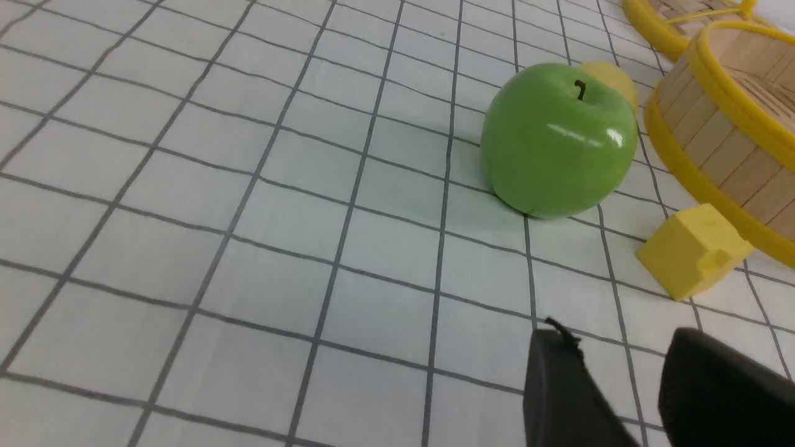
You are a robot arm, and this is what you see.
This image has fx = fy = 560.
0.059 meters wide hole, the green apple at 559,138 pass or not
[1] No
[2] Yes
1
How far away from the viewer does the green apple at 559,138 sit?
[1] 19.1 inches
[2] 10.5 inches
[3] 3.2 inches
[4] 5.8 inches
2
